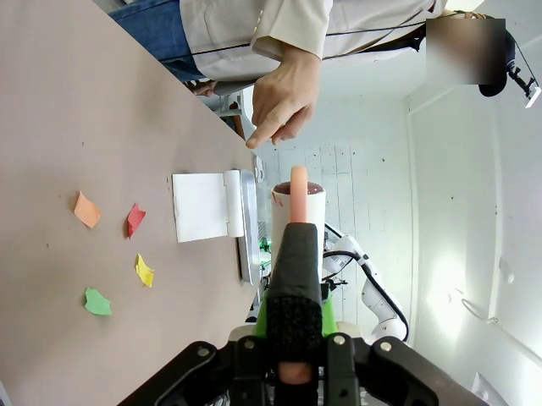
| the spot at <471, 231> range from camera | 7.7 ft |
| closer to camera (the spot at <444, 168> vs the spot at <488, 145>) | the spot at <488, 145> |
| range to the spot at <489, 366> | 6.2 ft |
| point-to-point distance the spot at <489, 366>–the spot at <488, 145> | 6.1 ft |
